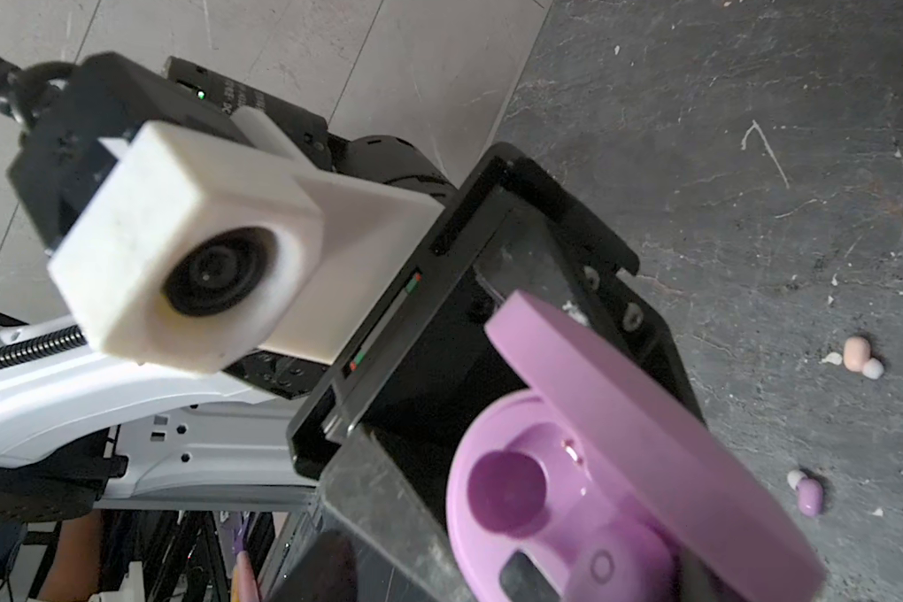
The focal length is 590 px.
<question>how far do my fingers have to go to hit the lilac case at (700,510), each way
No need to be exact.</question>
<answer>right by 1 in, up by 1 in and back by 0 in</answer>
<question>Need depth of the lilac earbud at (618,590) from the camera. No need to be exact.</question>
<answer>approx. 4 in</answer>
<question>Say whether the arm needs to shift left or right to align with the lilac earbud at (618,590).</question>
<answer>right</answer>
